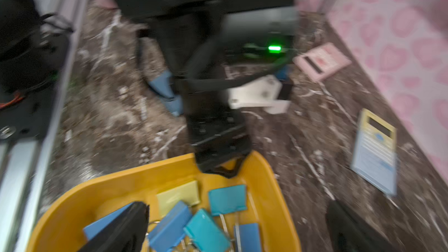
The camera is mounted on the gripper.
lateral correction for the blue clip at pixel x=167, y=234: left
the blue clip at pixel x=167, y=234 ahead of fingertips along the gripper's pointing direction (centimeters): 7
